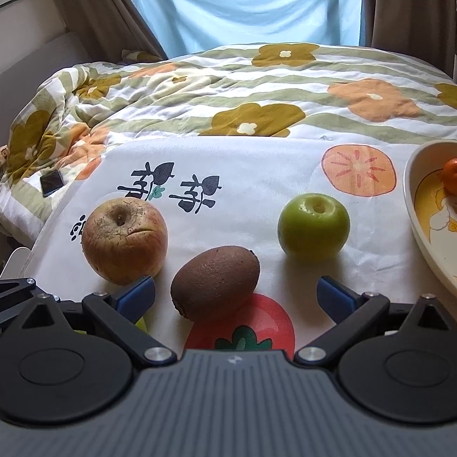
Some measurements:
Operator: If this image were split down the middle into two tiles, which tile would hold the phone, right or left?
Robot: left
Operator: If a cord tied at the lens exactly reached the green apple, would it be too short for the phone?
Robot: yes
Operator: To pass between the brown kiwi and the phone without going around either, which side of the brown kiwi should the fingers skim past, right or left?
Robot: left
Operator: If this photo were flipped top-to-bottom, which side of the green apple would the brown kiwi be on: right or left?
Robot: left
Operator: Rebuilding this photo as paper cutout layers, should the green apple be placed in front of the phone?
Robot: yes
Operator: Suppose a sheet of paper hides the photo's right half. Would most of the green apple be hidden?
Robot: yes
